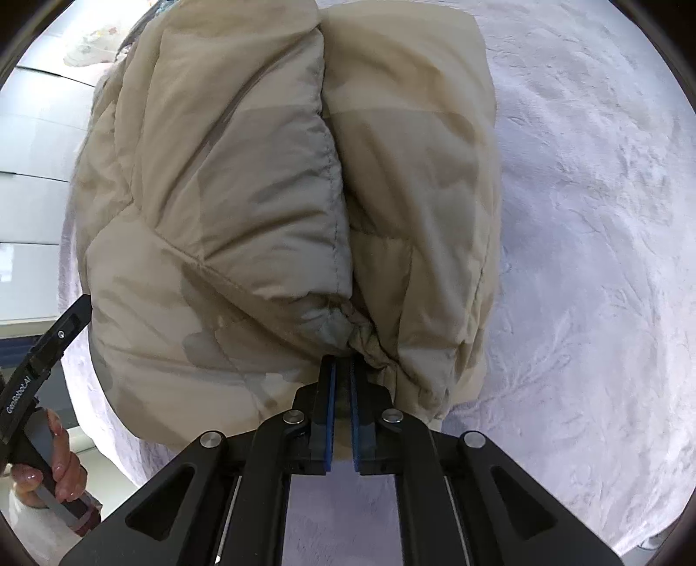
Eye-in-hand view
Which one is less deep in the scene, the point at (462, 318) or the point at (539, 443)?
The point at (462, 318).

How far does the point at (526, 169) lie from the point of view of this shot?
11.1 cm.

Who is nearer to the camera, the point at (340, 380) or the point at (318, 185)?
The point at (318, 185).

Check if the point at (543, 335) is closer to camera than the point at (384, 302). True or false?
False.

